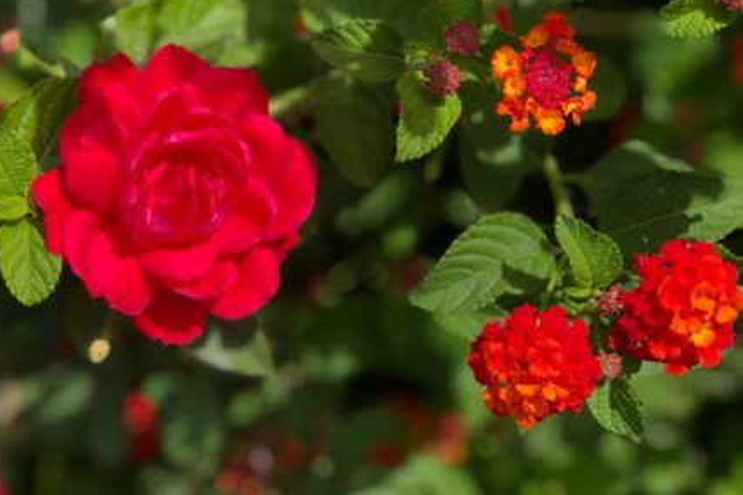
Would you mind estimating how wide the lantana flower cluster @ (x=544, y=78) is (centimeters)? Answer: Around 2.5 centimeters
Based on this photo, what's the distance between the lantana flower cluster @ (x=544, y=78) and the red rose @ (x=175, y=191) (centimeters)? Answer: Around 9.1 centimeters
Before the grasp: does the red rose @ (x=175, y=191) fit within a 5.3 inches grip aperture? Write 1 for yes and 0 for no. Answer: 1
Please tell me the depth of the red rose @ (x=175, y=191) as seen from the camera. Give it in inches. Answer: Around 16.9 inches
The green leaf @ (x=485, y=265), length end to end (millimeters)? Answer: Around 37 millimeters
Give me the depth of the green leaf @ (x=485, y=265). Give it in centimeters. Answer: Around 45.0 centimeters
